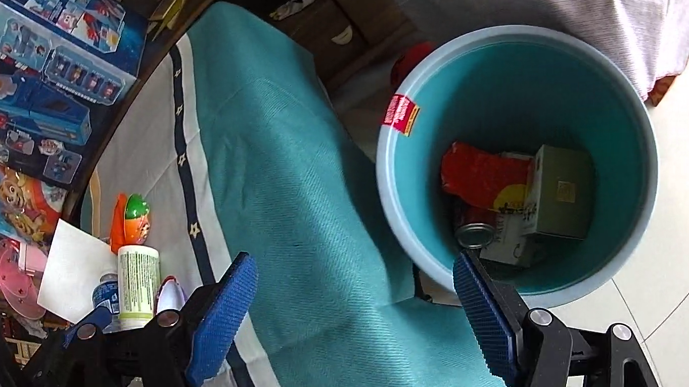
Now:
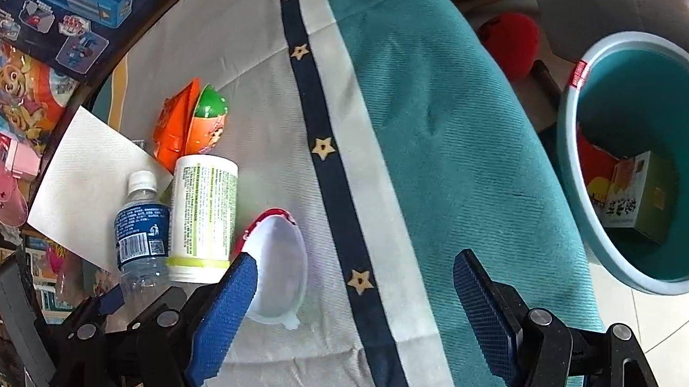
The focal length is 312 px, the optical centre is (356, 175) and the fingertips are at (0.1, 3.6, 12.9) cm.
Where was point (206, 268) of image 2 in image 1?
[140, 318]
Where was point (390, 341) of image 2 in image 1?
[242, 363]
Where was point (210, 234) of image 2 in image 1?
[138, 296]
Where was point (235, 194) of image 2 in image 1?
[156, 269]
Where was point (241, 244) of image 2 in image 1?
[157, 302]
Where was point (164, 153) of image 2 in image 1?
[114, 246]
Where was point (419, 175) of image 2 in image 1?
[240, 241]
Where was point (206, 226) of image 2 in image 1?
[136, 292]
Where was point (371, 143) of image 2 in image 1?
[216, 222]
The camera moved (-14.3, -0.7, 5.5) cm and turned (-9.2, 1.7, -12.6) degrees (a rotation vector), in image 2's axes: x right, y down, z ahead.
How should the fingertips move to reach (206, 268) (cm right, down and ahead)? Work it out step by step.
Match in image 1: (140, 318)
Lens distortion: too large to triangulate
Depth: about 17.7 cm
Right of the camera: about -9.6 cm
Down from the camera: about 6.0 cm
Offset = (right, down, depth) - fingertips = (-9.6, 6.0, 17.7) - (0.1, 3.6, 12.9) = (-9.7, 2.4, 4.8) cm
Is that point where the fingertips would close? no
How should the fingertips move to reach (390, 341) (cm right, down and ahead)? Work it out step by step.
Match in image 1: (242, 363)
Lens distortion: too large to triangulate
Depth: about 16.3 cm
Right of the camera: about 2.0 cm
Down from the camera: about 9.7 cm
Offset = (right, down, depth) - fingertips = (2.0, 9.7, 16.3) - (0.1, 3.6, 12.9) = (1.9, 6.1, 3.4) cm
Is that point where the fingertips would close? no
